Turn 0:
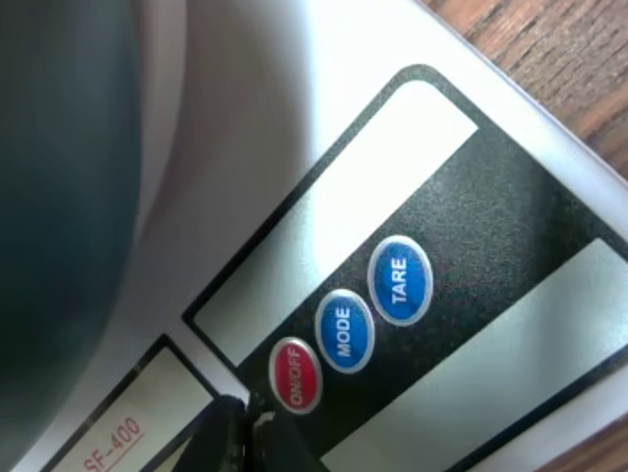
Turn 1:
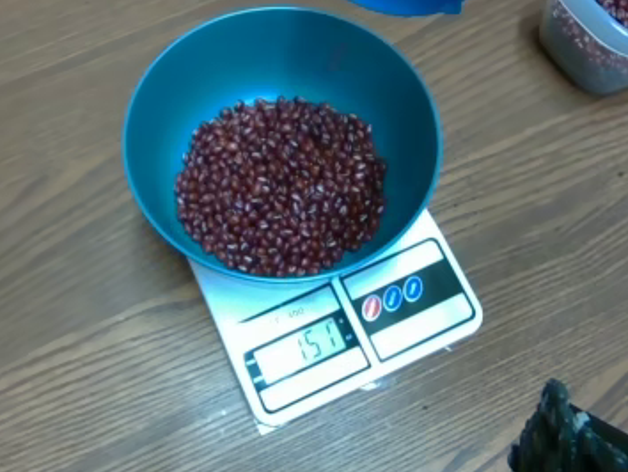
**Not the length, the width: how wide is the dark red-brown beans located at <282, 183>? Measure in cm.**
12.3 cm

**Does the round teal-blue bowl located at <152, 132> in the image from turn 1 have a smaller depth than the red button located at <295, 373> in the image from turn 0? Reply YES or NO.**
NO

